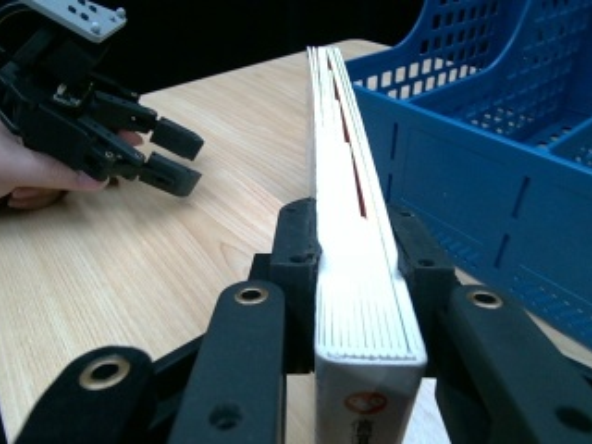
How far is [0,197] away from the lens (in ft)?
0.976

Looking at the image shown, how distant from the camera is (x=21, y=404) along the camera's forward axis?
19.6 cm

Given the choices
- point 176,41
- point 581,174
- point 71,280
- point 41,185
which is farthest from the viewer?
point 176,41

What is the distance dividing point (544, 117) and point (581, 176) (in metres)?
0.245

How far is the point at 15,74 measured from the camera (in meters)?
0.254

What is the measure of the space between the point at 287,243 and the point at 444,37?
1.137 feet

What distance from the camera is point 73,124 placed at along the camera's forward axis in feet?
0.844

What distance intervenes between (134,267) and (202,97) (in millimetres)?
296

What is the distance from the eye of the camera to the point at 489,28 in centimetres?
38.7

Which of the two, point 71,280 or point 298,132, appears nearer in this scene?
point 71,280

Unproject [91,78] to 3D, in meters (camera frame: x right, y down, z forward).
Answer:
(-0.151, -0.106, 0.303)

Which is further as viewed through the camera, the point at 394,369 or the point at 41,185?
the point at 41,185

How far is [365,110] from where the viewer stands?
254 mm

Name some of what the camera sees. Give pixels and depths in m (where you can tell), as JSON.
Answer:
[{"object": "rack", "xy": [570, 185], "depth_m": 0.172}, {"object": "book", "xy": [346, 156]}]

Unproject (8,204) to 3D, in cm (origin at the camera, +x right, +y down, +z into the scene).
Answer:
(-22.4, -1.4, 32.1)

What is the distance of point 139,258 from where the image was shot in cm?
27.3

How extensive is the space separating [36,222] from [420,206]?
28.2 centimetres

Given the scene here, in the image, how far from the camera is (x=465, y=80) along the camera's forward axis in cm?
26.3
